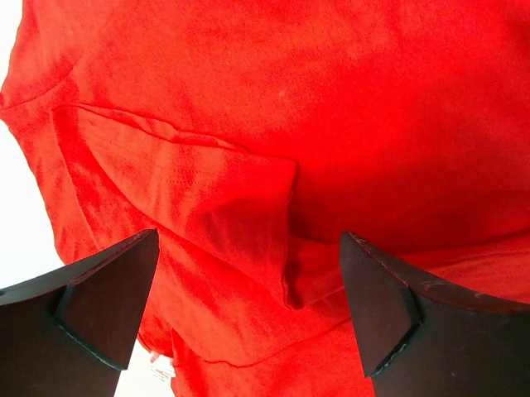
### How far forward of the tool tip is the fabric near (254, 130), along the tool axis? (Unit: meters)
0.047

